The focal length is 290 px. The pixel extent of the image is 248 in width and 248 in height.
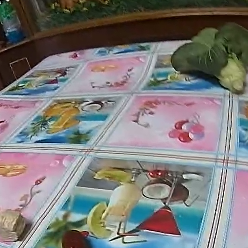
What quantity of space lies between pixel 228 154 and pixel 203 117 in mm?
78

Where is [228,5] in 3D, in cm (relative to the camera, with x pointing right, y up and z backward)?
(47.7, 53.8, -114.3)

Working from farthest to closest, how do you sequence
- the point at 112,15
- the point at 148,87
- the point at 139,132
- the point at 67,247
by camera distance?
the point at 112,15 > the point at 148,87 > the point at 139,132 > the point at 67,247

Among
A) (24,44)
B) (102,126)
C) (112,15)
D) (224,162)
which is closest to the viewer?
(224,162)

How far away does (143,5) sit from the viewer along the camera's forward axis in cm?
127.5

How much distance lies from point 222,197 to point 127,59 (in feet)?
1.254

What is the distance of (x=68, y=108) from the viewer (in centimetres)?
43.3

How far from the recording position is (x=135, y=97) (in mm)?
419

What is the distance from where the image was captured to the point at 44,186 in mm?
277

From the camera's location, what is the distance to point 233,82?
37.2cm

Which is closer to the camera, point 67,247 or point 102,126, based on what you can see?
point 67,247

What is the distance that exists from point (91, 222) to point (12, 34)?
1479mm

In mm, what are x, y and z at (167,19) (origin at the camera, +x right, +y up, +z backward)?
(206, 464, -1210)

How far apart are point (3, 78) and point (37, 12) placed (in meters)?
0.423

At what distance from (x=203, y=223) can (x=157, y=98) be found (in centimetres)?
22.8

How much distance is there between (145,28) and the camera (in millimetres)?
1264

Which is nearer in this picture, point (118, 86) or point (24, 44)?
point (118, 86)

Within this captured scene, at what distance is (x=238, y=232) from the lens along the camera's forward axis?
0.189 meters

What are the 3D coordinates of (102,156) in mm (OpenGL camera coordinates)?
(-22, -35, -300)

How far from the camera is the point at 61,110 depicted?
0.430 metres

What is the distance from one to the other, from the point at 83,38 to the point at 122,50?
2.829 feet

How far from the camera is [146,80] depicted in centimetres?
47.0

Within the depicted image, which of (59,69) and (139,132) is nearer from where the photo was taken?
(139,132)
